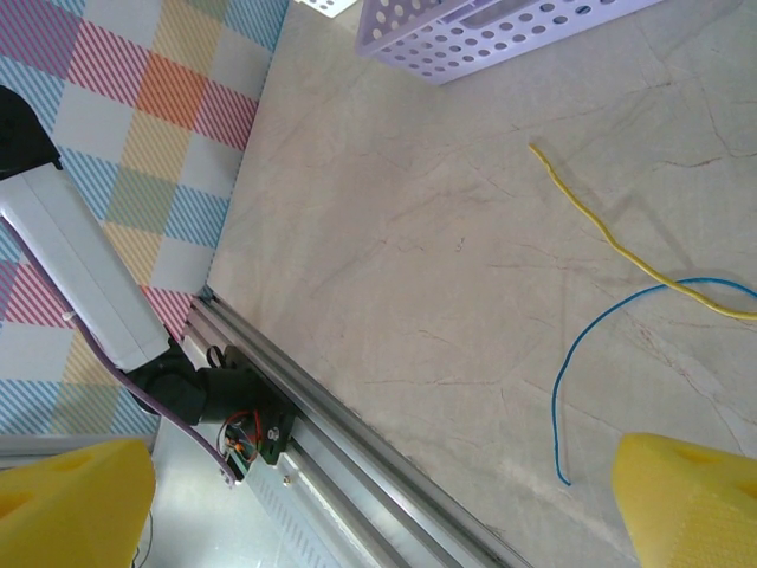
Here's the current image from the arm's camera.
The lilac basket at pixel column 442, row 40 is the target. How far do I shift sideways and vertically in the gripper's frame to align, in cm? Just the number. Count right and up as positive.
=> +4.6, +8.3
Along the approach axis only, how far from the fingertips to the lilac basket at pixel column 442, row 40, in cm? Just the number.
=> 29.8
